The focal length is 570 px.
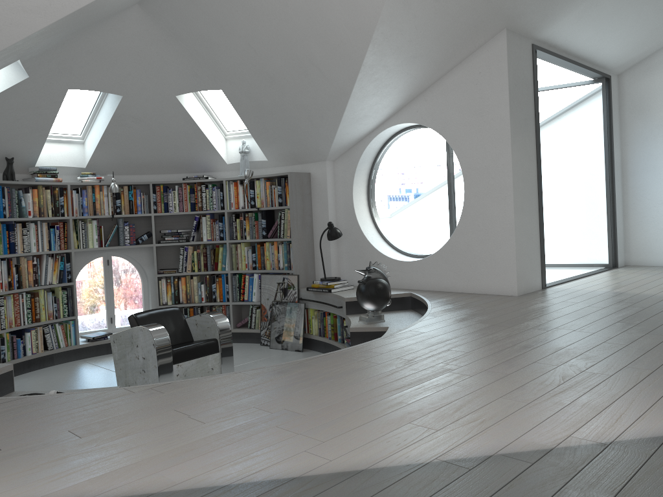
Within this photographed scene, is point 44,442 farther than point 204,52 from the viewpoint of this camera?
No

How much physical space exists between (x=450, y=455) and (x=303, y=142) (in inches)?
196

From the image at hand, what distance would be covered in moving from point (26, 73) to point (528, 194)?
478cm

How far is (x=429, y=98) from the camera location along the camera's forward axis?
5838mm

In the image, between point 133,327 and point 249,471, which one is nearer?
point 249,471

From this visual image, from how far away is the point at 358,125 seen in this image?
6118 mm

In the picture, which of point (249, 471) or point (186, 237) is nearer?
point (249, 471)

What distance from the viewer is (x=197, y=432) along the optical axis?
7.29 ft

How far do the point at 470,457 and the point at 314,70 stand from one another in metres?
4.10

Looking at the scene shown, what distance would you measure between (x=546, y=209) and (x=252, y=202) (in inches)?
938

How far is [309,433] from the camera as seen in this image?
2.15m

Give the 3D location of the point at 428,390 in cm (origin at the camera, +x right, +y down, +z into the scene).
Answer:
(44, 72, 260)

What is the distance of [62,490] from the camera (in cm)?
178

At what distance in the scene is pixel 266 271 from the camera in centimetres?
695

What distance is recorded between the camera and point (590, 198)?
89.4ft

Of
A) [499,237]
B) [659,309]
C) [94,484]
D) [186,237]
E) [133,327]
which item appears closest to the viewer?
[94,484]

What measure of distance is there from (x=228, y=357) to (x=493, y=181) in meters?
2.97

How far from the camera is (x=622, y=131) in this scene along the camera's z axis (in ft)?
24.2

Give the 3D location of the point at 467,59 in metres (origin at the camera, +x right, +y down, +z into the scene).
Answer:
(1.31, -1.65, 5.51)

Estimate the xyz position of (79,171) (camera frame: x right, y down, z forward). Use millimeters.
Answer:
(-3049, -727, 6938)

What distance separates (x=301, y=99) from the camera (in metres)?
5.76

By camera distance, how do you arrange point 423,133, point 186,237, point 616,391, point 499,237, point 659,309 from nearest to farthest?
1. point 616,391
2. point 659,309
3. point 499,237
4. point 186,237
5. point 423,133

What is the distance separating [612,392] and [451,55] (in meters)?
3.74
